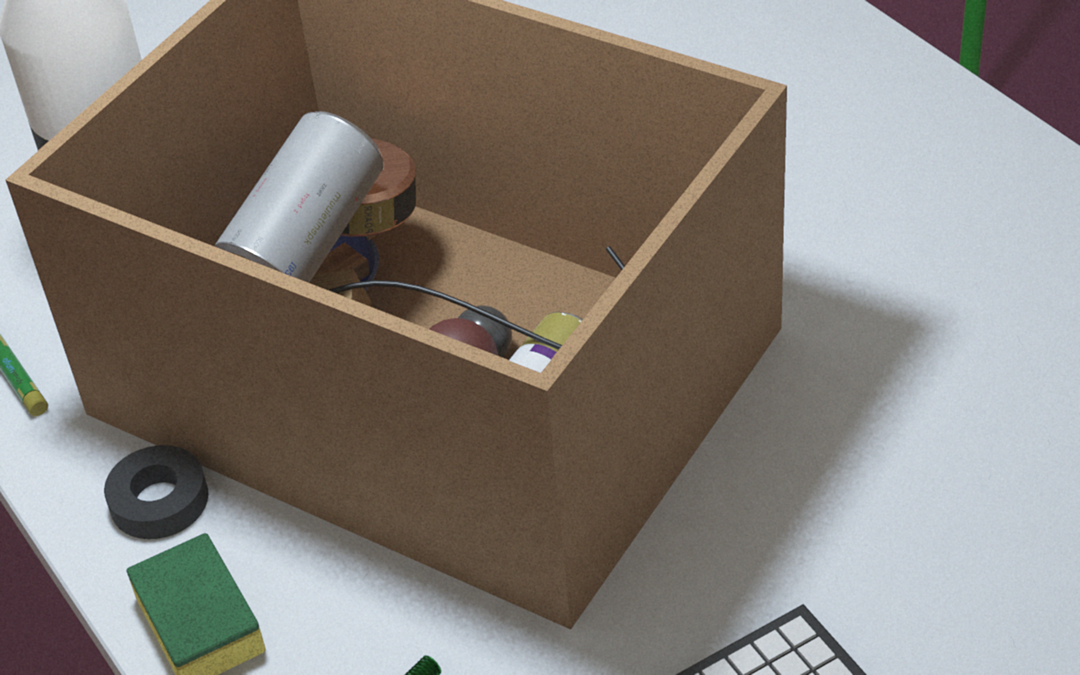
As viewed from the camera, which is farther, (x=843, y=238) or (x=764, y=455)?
(x=843, y=238)

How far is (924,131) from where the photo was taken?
61.09 inches

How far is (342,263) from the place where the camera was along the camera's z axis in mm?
1434

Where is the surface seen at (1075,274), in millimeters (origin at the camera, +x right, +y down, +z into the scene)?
(389, -46, 1427)

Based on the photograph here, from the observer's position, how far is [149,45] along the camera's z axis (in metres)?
1.706

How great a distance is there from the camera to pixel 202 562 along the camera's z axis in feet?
4.121

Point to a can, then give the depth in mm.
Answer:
(305, 197), 1307 mm

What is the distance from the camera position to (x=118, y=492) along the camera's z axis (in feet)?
4.326

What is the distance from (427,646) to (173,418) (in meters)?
0.246

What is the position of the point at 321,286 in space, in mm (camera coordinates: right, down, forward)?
(-152, -36, 1368)

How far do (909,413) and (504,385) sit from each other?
1.206 ft

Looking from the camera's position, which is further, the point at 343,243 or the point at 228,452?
the point at 343,243

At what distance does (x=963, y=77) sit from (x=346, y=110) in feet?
1.650

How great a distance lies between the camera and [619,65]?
130.7 cm

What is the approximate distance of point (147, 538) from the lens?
4.305 feet

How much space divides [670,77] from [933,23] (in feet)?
5.808

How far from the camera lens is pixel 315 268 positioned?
4.334 feet

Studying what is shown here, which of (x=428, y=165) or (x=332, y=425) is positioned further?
(x=428, y=165)
